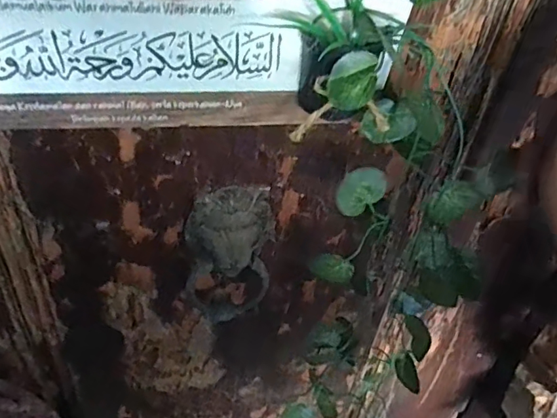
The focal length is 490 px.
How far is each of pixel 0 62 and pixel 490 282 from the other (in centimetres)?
43.4

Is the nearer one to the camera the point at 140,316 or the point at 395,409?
the point at 140,316

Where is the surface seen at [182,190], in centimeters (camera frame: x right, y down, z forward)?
(-6.5, -1.3, 32.8)

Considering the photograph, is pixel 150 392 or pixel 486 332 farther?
pixel 486 332

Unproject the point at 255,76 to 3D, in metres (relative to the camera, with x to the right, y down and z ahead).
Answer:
(-0.013, -0.076, 0.278)

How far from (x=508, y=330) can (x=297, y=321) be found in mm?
235

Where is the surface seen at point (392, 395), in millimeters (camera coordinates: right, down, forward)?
(131, 216, 586)

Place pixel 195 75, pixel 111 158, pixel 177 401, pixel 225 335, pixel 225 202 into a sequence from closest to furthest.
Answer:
1. pixel 195 75
2. pixel 111 158
3. pixel 225 202
4. pixel 225 335
5. pixel 177 401

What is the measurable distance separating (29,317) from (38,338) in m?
0.03

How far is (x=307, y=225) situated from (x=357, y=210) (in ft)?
0.22

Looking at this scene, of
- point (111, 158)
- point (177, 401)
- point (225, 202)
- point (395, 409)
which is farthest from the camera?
point (395, 409)

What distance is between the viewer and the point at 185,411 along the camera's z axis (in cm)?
50.8

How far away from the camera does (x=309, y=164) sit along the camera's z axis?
13.36 inches

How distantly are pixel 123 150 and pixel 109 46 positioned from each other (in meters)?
0.07

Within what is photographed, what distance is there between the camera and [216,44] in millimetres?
257

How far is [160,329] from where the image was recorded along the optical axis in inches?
16.39

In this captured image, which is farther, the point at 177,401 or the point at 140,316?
the point at 177,401

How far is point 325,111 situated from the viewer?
27.6cm

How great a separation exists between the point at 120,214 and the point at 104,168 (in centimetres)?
4.1

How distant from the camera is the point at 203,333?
0.43 meters

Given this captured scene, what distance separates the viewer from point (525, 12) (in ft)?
0.99

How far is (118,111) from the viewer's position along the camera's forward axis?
0.903 feet

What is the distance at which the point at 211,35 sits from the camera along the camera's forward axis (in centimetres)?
25.3
